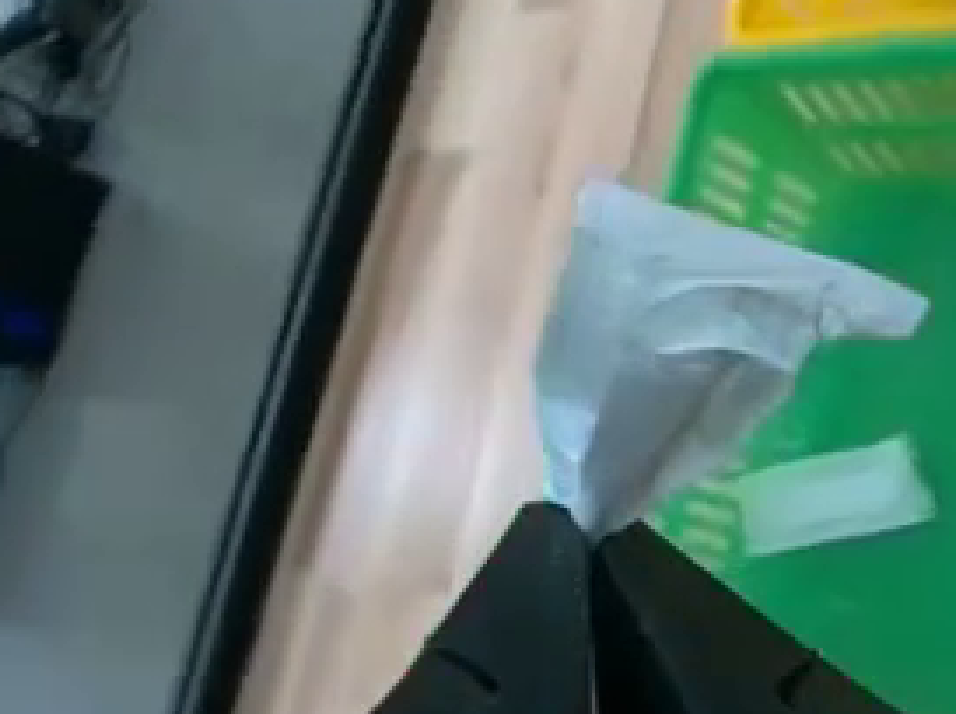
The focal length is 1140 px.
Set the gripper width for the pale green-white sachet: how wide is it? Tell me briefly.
Around 2.2 cm across.
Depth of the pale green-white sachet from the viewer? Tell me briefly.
It's 28.7 cm away.
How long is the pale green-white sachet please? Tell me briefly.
It's about 4.8 cm long.
